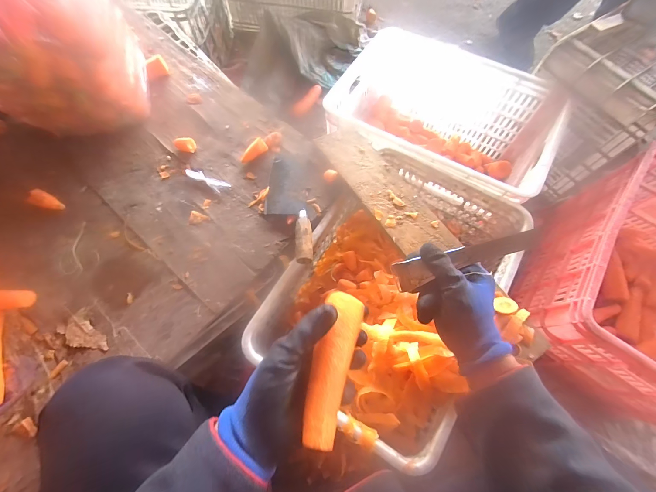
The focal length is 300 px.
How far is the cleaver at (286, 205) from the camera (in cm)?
57.2
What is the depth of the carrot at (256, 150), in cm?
61.3
